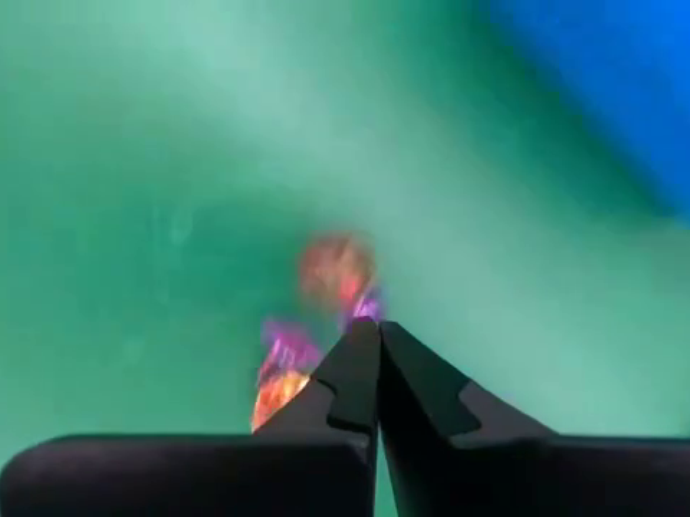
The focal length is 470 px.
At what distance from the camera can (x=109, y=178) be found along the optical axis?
5.19 inches

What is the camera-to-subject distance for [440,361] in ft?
0.27

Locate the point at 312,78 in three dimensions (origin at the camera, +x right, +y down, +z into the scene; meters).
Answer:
(-0.010, -0.055, 0.141)

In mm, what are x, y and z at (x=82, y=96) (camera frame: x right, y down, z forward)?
(-73, -45, 127)

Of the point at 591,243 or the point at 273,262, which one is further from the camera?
the point at 591,243

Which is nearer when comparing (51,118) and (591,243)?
(51,118)

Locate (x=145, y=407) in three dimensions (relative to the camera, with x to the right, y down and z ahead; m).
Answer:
(-0.063, 0.047, 0.143)

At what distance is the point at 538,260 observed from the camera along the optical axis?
0.554 feet

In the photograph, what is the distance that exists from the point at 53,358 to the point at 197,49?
101 millimetres

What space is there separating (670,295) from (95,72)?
0.22 metres

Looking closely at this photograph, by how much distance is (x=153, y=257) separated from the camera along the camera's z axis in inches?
5.42

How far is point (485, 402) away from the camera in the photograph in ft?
0.21

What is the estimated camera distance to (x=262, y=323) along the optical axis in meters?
0.15

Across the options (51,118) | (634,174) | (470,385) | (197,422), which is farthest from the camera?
(634,174)

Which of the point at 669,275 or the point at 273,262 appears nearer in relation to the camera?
the point at 273,262

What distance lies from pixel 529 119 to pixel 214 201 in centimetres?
10.9

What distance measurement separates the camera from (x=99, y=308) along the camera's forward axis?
136mm

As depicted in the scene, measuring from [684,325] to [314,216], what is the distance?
158mm

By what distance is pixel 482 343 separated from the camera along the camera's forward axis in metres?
0.17

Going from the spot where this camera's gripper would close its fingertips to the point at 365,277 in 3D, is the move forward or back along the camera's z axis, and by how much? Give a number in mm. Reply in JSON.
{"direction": "forward", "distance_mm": 44}

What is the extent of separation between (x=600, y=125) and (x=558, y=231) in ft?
0.13

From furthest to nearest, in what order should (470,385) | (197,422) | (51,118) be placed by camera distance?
(197,422) → (51,118) → (470,385)

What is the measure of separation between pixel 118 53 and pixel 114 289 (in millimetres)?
67

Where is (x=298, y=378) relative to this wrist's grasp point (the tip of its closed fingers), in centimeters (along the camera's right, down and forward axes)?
(-2.4, 2.0, 4.2)

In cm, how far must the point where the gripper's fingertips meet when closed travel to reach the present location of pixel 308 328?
4.7

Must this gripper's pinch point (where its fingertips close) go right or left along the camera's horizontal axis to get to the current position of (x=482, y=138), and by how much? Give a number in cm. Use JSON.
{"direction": "right", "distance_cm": 3.8}

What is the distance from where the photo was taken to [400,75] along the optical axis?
147mm
